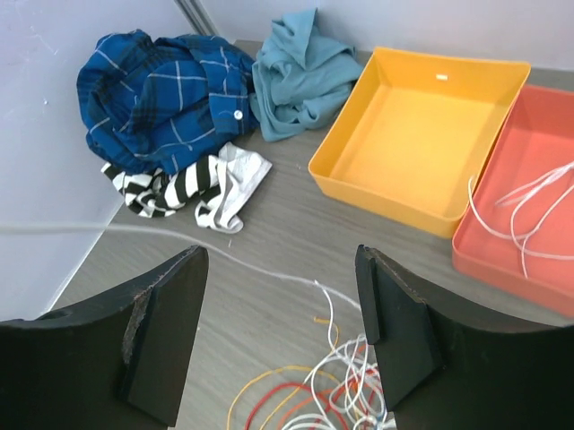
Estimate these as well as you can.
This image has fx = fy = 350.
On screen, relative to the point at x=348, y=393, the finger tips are higher.
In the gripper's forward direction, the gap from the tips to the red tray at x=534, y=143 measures 23.5 cm.
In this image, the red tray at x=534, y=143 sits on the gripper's right.
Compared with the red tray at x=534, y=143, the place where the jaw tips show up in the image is lower.
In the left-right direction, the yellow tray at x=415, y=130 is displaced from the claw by 16.9 cm right.
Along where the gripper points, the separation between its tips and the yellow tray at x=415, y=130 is 29.9 cm.
